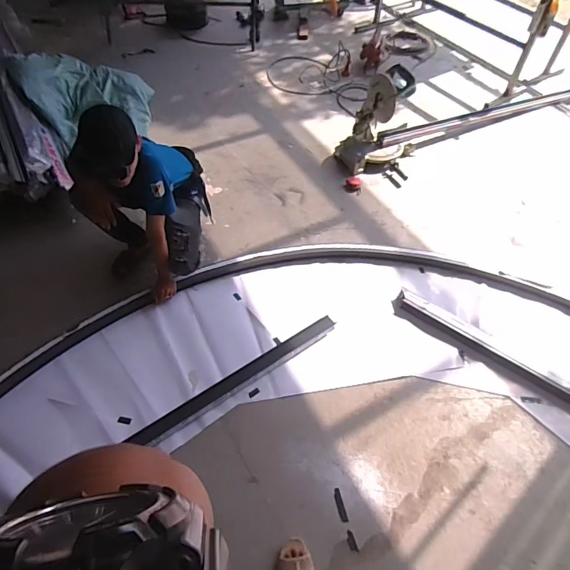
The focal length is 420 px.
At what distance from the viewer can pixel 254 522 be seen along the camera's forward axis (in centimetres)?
135.5

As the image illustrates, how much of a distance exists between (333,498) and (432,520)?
32.7 cm

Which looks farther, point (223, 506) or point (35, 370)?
point (35, 370)

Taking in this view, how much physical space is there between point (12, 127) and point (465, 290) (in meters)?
2.413

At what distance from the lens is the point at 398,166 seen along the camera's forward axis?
2482 mm

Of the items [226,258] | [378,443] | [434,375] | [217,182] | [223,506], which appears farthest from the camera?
[217,182]

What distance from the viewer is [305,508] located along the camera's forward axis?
4.534ft

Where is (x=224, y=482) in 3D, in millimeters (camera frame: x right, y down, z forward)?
(-207, 676, 1423)

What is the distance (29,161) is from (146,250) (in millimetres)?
706

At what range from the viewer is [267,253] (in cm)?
209.7

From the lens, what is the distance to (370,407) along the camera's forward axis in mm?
1594

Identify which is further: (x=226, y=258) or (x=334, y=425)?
(x=226, y=258)

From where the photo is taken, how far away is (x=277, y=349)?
1741 millimetres

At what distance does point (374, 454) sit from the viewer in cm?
149.9

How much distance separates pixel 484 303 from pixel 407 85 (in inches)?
48.60

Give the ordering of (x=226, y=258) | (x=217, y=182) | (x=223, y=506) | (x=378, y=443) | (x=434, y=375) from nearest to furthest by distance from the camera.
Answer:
(x=223, y=506) < (x=378, y=443) < (x=434, y=375) < (x=226, y=258) < (x=217, y=182)

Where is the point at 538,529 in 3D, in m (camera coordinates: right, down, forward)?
(0.832, 0.802, 1.362)

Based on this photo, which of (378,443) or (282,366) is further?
(282,366)

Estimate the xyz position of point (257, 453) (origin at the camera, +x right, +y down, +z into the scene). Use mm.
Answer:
(-98, 605, 1491)

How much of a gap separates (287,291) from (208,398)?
609 mm

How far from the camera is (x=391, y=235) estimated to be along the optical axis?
2214 mm

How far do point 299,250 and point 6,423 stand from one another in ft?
4.678

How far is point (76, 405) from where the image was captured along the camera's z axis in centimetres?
162.6
